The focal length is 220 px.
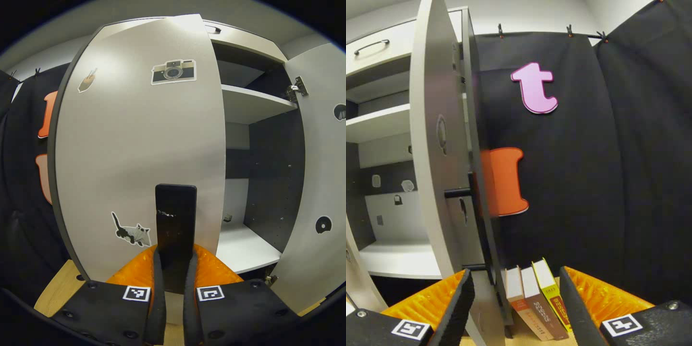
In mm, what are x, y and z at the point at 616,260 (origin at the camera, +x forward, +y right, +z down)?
(410, 219, 221)

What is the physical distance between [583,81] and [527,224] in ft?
1.154

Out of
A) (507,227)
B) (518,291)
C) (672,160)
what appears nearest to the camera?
(518,291)

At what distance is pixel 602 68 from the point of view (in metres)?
0.405

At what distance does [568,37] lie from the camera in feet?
1.332

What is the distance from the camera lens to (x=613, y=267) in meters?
0.411

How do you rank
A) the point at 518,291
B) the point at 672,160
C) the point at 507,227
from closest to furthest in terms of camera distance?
1. the point at 518,291
2. the point at 672,160
3. the point at 507,227

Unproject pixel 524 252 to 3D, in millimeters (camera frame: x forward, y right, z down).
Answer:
(414, 12, 184)

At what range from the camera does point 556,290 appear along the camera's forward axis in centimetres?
19.9

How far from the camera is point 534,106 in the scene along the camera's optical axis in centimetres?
39.5

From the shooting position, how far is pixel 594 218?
0.410 metres

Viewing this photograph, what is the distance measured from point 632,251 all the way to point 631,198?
0.436 feet

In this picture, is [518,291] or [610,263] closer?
[518,291]

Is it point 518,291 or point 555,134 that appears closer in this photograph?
point 518,291

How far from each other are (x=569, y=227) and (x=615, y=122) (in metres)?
0.262

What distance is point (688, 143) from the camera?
0.265 meters

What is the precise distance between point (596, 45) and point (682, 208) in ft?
1.448

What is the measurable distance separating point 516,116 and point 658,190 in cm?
30.9

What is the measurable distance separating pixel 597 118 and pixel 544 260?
1.047 ft

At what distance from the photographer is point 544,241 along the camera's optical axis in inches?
16.22

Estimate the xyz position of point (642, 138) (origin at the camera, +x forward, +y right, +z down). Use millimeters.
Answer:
(357, 234, -73)

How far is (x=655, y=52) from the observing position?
271mm

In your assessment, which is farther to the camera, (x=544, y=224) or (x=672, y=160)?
(x=544, y=224)
